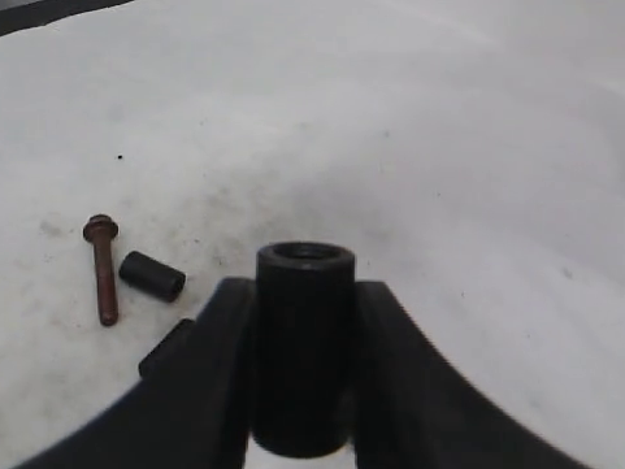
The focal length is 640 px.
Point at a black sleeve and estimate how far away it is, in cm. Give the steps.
Pixel: (306, 351)
Edge pixels: (301, 458), (307, 242)
Size in the image = sqrt((307 - 301)^2 + (458 - 242)^2) = 216 px
Real size ≈ 3.6 cm
Distance = focal length * real size / size in the image = 640 * 3.6 / 216 = 10.7 cm
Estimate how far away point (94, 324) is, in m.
0.340
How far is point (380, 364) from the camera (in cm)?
8.7
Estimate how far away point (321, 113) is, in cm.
56.0
